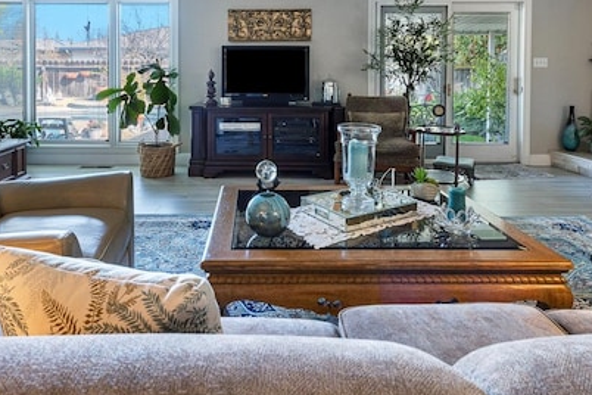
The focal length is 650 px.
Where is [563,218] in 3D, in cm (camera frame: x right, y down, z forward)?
(198, 16, 491)

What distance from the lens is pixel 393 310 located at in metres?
1.78

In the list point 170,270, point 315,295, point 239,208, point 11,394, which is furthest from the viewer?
point 170,270

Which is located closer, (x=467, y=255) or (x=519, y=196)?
(x=467, y=255)

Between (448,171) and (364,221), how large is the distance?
4.07 meters

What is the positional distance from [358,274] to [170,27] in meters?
6.02

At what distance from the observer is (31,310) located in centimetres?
100

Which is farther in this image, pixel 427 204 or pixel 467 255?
pixel 427 204

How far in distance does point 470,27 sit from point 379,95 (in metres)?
1.37

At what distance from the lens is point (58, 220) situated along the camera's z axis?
2636 mm

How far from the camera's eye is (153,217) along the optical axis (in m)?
4.85

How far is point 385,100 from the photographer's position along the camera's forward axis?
6.86 metres

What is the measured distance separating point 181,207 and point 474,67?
427cm

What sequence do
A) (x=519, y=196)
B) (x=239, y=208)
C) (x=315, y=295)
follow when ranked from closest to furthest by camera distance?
1. (x=315, y=295)
2. (x=239, y=208)
3. (x=519, y=196)

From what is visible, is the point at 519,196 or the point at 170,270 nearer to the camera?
the point at 170,270

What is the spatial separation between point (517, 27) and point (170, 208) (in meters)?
4.90

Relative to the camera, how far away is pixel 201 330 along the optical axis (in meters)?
0.99

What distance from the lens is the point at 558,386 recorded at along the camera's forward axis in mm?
687

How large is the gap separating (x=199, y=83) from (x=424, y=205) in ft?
16.4

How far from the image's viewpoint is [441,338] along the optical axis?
157 centimetres

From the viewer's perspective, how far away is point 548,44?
25.3 feet

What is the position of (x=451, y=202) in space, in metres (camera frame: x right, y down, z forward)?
(0.64, 0.02, 2.71)

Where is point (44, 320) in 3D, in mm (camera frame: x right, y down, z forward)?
(-389, 190, 987)
